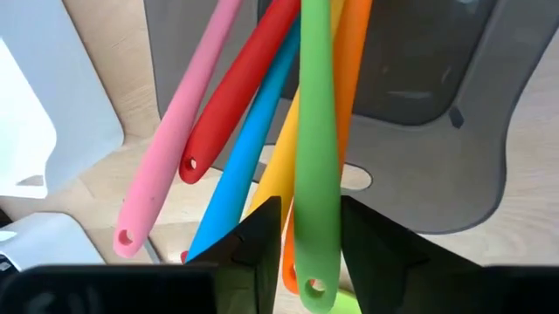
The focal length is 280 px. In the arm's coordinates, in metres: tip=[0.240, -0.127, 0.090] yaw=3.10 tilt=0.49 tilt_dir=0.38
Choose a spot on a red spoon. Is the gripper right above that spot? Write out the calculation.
Red spoon: at (230, 100)
Spot straight below the gripper: (307, 207)
Error right in the image ~ -0.045 m
Error up in the image ~ 0.029 m
Image right, in the arm's axes = (cos(yaw), sin(yaw)) = (cos(3.10), sin(3.10)) = (-0.999, 0.042)
Image up, in the arm's axes = (-sin(yaw), cos(yaw)) = (-0.042, -0.999)
Move = error right * image right + error up * image up = -0.045 * (-0.999, 0.042) + 0.029 * (-0.042, -0.999) = (0.044, -0.031) m
Goal = tip + move = (0.240, -0.127) + (0.044, -0.031) = (0.284, -0.158) m
Length of the move = sqrt(0.044**2 + (-0.031)**2) = 0.054 m
Lined up (within 0.02 m)? 0.054 >= 0.02, so no
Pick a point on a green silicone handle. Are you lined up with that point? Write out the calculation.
Green silicone handle: at (317, 173)
Spot straight below the gripper: (307, 207)
Error right in the image ~ 0.002 m
Error up in the image ~ 0.017 m
Image right, in the arm's axes = (cos(yaw), sin(yaw)) = (cos(3.10), sin(3.10)) = (-0.999, 0.042)
Image up, in the arm's axes = (-sin(yaw), cos(yaw)) = (-0.042, -0.999)
Move = error right * image right + error up * image up = 0.002 * (-0.999, 0.042) + 0.017 * (-0.042, -0.999) = (-0.003, -0.017) m
Goal = tip + move = (0.240, -0.127) + (-0.003, -0.017) = (0.237, -0.144) m
Length of the move = sqrt((-0.003)**2 + (-0.017)**2) = 0.017 m
Lined up (within 0.02 m)? 0.017 < 0.02, so yes
